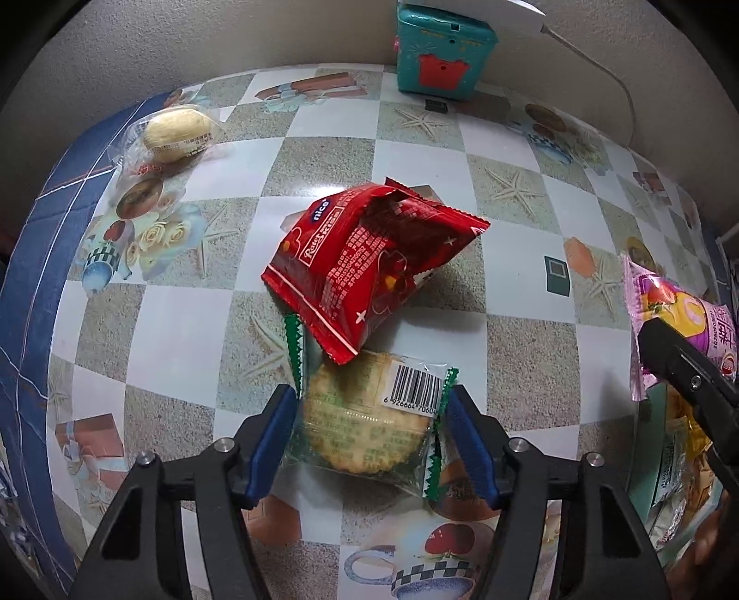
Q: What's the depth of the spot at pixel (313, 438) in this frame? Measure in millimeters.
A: 100 mm
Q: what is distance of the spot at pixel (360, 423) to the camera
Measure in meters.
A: 0.102 m
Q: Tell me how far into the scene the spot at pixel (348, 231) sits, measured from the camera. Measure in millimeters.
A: 104 mm
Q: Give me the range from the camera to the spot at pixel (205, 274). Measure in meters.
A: 0.137 m
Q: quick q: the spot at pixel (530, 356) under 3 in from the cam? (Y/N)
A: N
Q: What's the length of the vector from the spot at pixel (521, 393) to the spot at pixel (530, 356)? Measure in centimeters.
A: 2.1 cm
